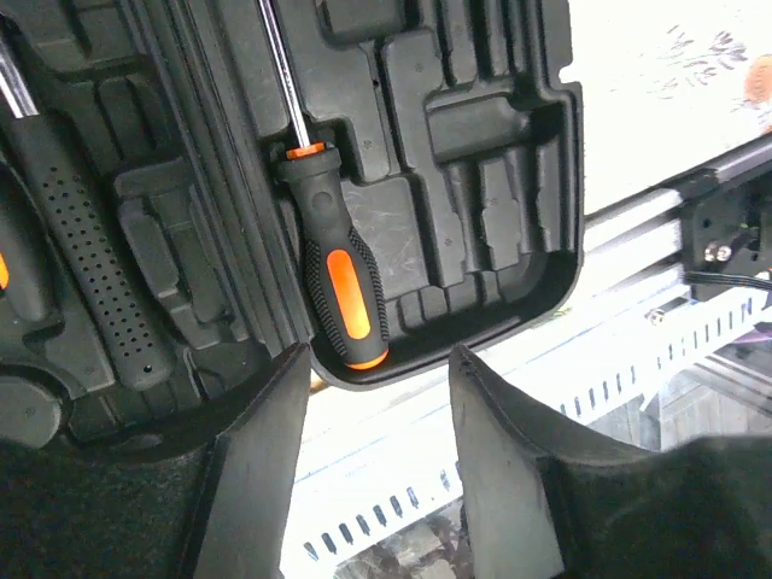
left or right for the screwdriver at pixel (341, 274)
left
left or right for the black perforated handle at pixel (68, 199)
left
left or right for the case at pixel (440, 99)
right
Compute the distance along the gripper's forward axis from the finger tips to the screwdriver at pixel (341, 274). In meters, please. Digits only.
0.049
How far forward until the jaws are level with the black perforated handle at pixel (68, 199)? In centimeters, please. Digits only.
4.7
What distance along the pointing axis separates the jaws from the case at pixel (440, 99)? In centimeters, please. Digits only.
10.6
